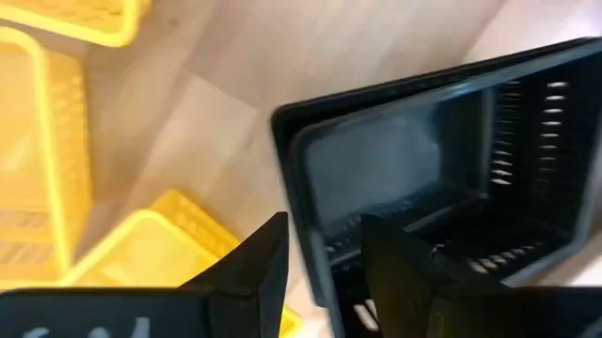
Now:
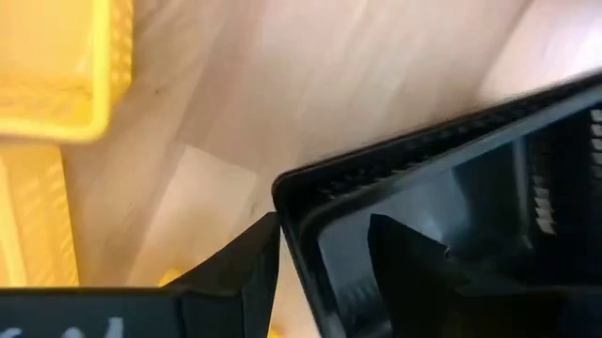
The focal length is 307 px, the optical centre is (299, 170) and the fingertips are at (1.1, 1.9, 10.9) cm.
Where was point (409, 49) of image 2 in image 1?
[407, 9]
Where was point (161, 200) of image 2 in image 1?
[166, 123]
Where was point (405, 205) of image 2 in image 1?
[386, 139]
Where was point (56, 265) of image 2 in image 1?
[76, 164]
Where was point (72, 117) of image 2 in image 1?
[103, 25]
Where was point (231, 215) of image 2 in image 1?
[229, 147]
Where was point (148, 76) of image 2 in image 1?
[164, 5]
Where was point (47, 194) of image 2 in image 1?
[70, 100]
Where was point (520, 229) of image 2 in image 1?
[479, 183]
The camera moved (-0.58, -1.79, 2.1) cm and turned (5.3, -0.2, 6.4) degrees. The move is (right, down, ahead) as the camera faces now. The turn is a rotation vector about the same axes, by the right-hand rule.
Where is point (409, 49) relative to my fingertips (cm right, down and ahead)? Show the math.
Match in image 1: (407, 9)
Lens distortion: small
Without the rotation = (407, 9) rotated by (-5.3, 0.2, -6.4) degrees = (387, 33)
Shift in x = 387 - 409 = -22 px
Pixels from centre = 387 - 299 = 88 px
Depth = (focal length * move right - pixels from centre * move ahead) / shift = (307 * (-0.58) - 88 * 2.1) / (-22) = (-178.06 - 184.8) / (-22) = -362.86 / (-22) = 16.5 cm
Right of the camera = (x - centre x) * depth / focal length = (409 - 299) * 16.5 / 307 = 5.9 cm
Down from the camera = (y - centre y) * depth / focal length = (49 - 170) * 16.5 / 307 = -6.5 cm
From the fingertips = (right, down, depth) - fingertips = (5.9, -6.5, 16.5) - (1.1, 1.9, 10.9) = (4.8, -8.4, 5.6) cm
If I closed now, would that point be between the fingertips? no
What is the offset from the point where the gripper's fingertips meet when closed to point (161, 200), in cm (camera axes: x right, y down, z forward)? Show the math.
Match in image 1: (166, 123)
Lens distortion: small
Without the rotation = (166, 123) rotated by (-5.3, 0.2, -6.4) degrees = (165, 167)
Shift in y = 167 - 200 = -33 px
Pixels from centre = 167 - 170 = -3 px
Depth = (focal length * move down - pixels from centre * move ahead) / shift = (307 * (-1.79) - (-3) * 2.1) / (-33) = (-549.53 - (-6.3)) / (-33) = -543.23 / (-33) = 16.5 cm
Right of the camera = (x - centre x) * depth / focal length = (161 - 299) * 16.5 / 307 = -7.4 cm
Down from the camera = (y - centre y) * depth / focal length = (200 - 170) * 16.5 / 307 = 1.6 cm
From the fingertips = (right, down, depth) - fingertips = (-7.4, 1.6, 16.5) - (1.1, 1.9, 10.9) = (-8.5, -0.3, 5.6) cm
If I closed now, would that point be between the fingertips? no
